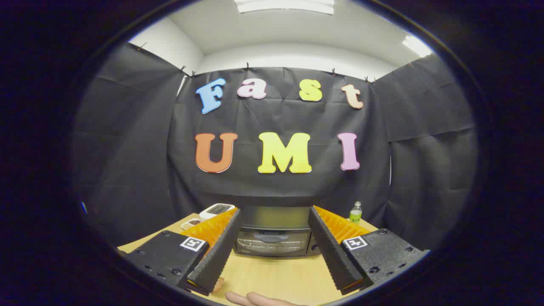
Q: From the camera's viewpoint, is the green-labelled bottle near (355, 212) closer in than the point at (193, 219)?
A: yes
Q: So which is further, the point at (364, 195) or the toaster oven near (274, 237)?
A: the point at (364, 195)
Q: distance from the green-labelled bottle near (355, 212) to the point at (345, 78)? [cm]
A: approximately 134.2 cm
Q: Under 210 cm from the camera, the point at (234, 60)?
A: yes
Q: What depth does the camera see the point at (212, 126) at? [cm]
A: approximately 87.1 cm
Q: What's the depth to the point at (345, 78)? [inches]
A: approximately 40.2 in
